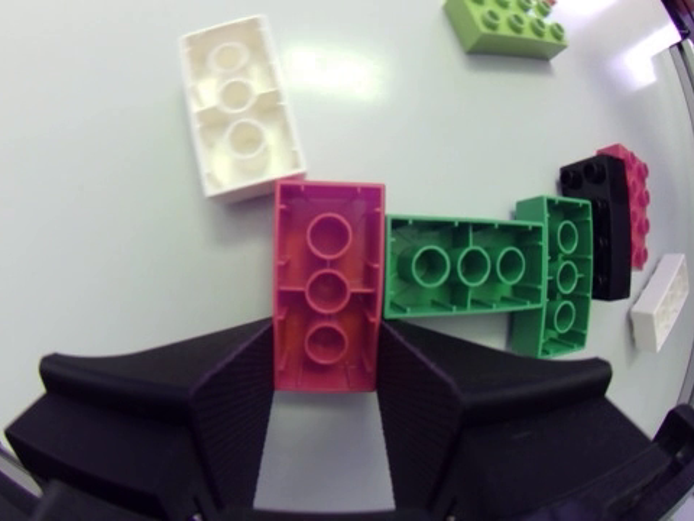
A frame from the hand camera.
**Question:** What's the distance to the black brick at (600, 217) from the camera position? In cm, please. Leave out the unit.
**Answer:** 10.9

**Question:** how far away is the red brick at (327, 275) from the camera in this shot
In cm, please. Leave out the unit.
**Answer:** 9.6

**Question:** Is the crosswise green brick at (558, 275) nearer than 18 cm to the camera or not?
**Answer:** yes

